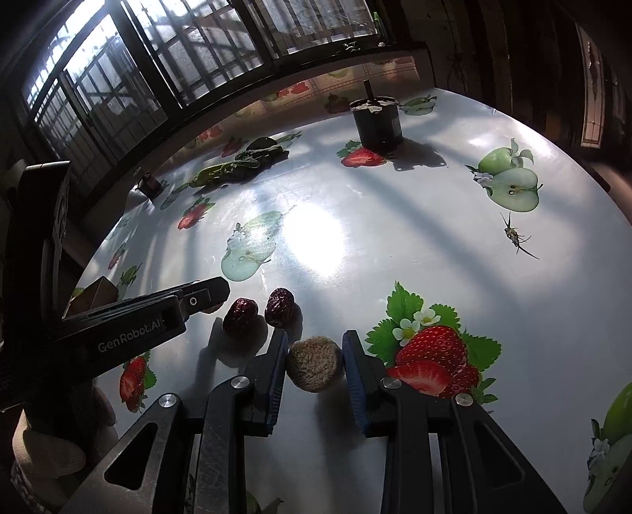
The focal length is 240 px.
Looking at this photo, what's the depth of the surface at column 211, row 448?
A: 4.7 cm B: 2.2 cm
A: 4.7 cm
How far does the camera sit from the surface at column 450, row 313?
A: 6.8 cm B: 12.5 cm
B: 12.5 cm
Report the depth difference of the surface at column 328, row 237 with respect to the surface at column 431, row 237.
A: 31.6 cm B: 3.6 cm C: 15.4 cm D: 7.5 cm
B: 3.6 cm
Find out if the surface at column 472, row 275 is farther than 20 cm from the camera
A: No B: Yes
A: No
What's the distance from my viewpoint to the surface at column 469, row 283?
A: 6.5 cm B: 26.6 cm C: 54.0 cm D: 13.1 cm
D: 13.1 cm
